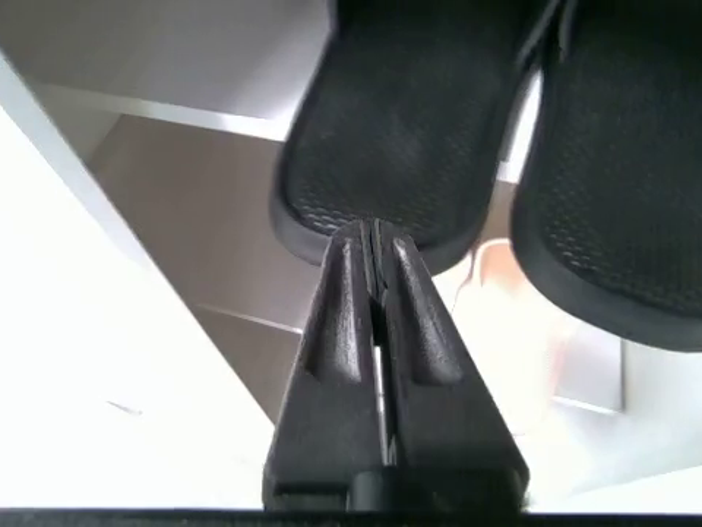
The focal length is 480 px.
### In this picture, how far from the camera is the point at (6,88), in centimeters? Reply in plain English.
The point at (6,88) sits 13.7 centimeters from the camera.

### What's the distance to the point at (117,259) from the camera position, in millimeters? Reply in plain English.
Seen from the camera, the point at (117,259) lies at a depth of 212 millimeters.

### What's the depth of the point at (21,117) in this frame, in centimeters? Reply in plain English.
Along the camera's viewing axis, the point at (21,117) is 14.3 centimeters out.

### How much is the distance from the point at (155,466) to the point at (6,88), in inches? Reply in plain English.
A string stretched from the point at (155,466) to the point at (6,88) would measure 28.5 inches.

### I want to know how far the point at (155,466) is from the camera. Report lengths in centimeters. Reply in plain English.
The point at (155,466) is at a depth of 72.8 centimeters.

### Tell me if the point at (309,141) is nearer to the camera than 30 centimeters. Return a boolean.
True

